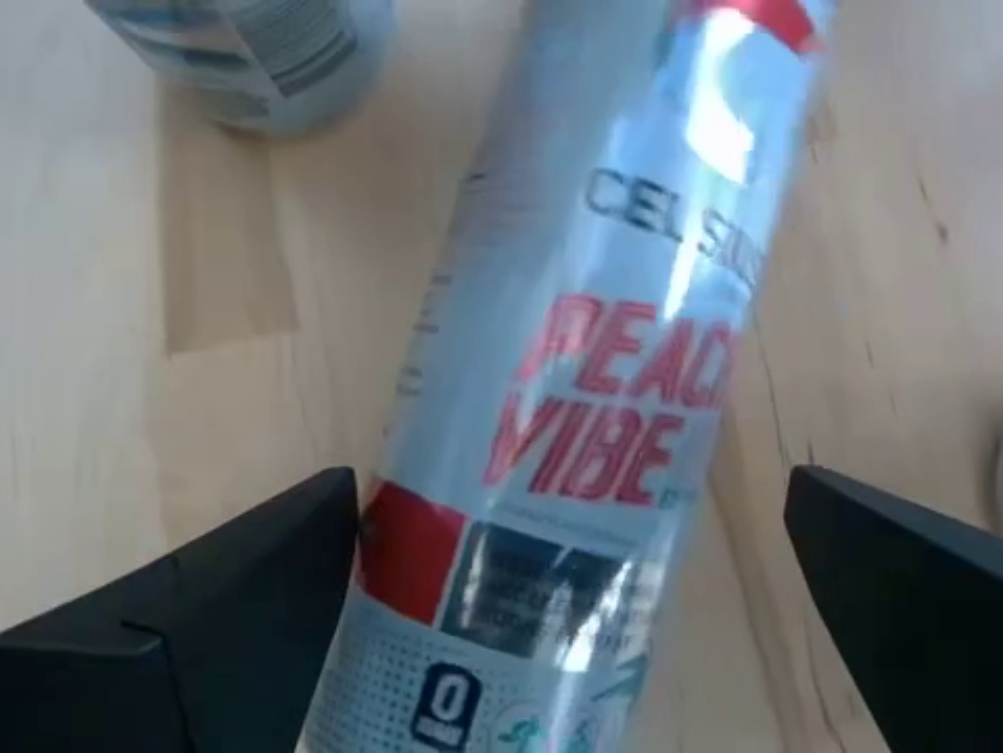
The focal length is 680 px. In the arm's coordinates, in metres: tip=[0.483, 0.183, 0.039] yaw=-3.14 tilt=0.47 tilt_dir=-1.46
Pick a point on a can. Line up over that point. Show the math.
Can: at (563, 377)
Spot straight below the gripper: (584, 492)
Offset right in the picture ≈ -0.004 m
Offset up in the picture ≈ 0.017 m
Picture right, in the arm's axes = (cos(yaw), sin(yaw)) = (cos(-3.14), sin(-3.14)) = (-1.000, -0.002)
Picture up, in the arm's axes = (-sin(yaw), cos(yaw)) = (0.002, -1.000)
Move = offset right × picture right + offset up × picture up = -0.004 × (-1.000, -0.002) + 0.017 × (0.002, -1.000) = (0.004, -0.017) m
Goal = tip + move = (0.483, 0.183) + (0.004, -0.017) = (0.487, 0.166) m
Length of the move = √(0.004² + (-0.017)²) = 0.017 m
Already lined up (within 0.02 m)? 0.017 < 0.02, so yes
